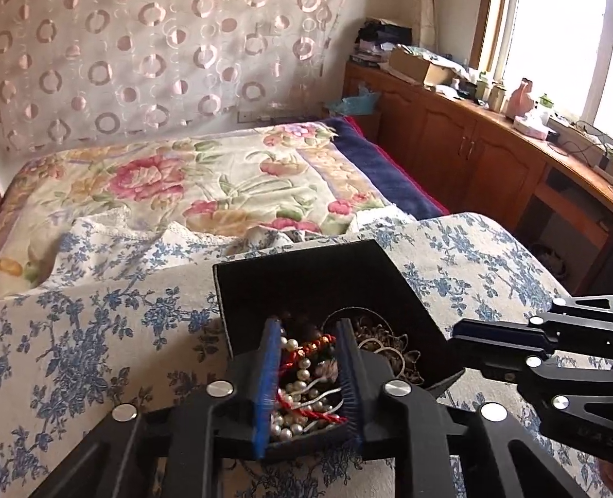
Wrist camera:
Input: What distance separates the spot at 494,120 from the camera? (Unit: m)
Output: about 1.143m
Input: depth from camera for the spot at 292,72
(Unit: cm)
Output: about 182.1cm
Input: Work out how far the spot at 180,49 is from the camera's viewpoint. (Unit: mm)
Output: about 1465mm
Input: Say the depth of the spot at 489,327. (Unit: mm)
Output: about 145mm
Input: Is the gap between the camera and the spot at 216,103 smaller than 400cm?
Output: yes
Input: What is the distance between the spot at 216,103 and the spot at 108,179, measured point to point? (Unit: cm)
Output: about 110.4cm
